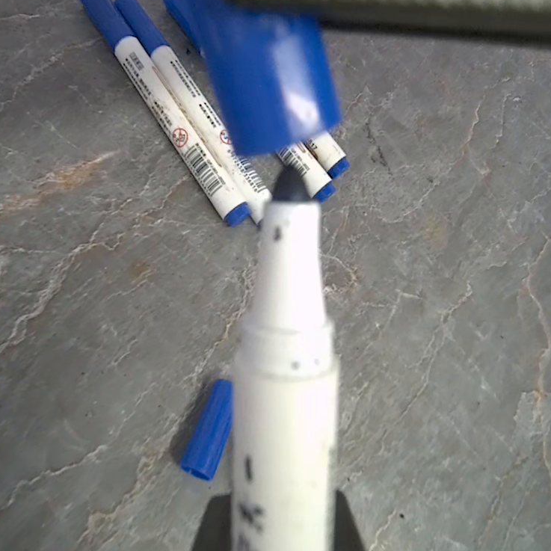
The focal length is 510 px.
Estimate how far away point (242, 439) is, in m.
0.063
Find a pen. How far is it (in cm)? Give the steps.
Location: (288, 411)
Edge pixels: (231, 430), (337, 431)
Size in pixels = √((337 - 231)² + (431 - 430)²) = 106 px
True size ≈ 1.3 cm
Depth = focal length × true size / size in pixels = 510 × 1.3 / 106 = 6.3 cm
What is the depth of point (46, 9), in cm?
25.3
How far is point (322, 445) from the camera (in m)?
0.063
